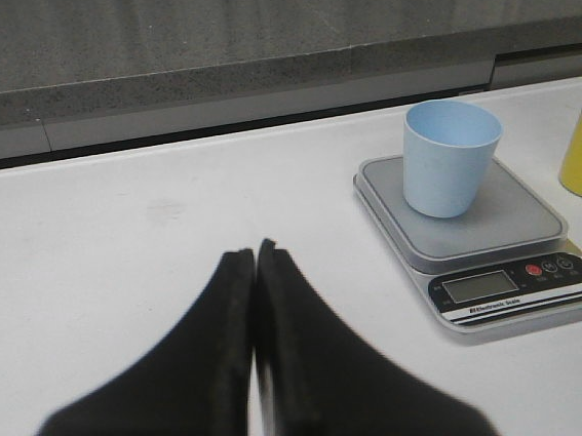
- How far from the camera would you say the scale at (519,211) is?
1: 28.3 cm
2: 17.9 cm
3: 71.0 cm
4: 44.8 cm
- 4
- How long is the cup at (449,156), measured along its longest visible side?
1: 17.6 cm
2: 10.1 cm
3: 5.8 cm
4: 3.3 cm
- 2
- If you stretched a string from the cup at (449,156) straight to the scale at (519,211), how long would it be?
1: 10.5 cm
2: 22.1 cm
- 1
